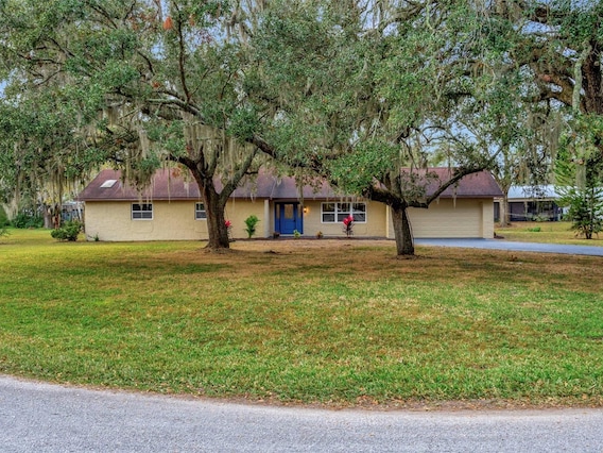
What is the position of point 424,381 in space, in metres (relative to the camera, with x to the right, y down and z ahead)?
(1.09, 1.38, 4.27)

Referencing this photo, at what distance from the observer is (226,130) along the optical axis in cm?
1038

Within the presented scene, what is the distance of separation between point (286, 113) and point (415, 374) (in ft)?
25.3

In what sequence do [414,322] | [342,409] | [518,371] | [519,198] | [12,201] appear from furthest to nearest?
[519,198] → [12,201] → [414,322] → [518,371] → [342,409]

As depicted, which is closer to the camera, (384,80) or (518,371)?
(518,371)

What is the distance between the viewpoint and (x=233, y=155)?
44.1 ft

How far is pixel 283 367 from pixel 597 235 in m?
25.2

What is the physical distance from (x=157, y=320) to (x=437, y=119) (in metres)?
7.80

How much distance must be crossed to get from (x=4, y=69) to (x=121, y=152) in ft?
12.2

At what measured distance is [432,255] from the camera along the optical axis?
1510 centimetres

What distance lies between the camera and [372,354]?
5.08 meters

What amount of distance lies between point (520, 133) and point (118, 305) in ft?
23.3

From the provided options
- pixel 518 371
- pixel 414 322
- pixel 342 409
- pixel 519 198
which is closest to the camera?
pixel 342 409

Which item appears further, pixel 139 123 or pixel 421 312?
pixel 139 123

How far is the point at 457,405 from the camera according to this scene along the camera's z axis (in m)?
3.81

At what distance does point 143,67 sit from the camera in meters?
10.4

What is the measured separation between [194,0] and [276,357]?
691 cm

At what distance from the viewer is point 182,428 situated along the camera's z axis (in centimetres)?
332

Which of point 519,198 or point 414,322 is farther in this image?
point 519,198

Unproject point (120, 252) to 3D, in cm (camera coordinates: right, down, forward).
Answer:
(-654, 94, 1697)

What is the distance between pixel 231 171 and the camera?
15.2 metres

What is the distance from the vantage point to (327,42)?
9.64m

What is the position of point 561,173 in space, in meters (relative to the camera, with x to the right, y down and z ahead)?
(13.15, -2.66, 24.54)
